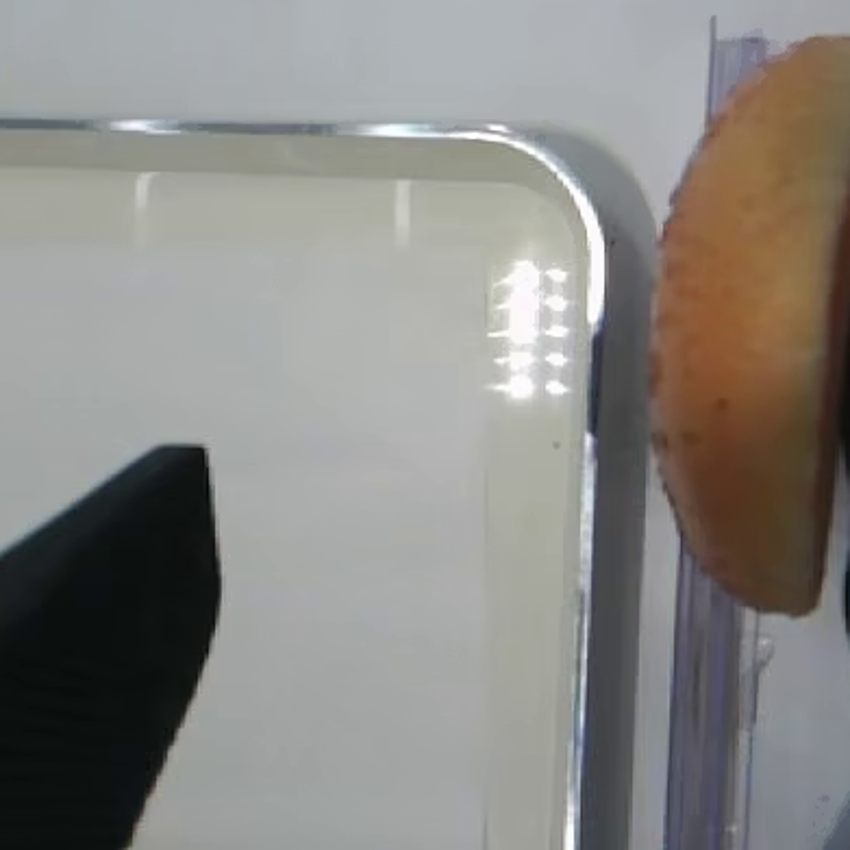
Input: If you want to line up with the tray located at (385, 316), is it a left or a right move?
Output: Left.
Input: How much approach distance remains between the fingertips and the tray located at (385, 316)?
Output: 0.135 metres.
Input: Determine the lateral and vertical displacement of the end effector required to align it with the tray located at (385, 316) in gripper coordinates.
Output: Left 0.035 metres, down 0.032 metres.
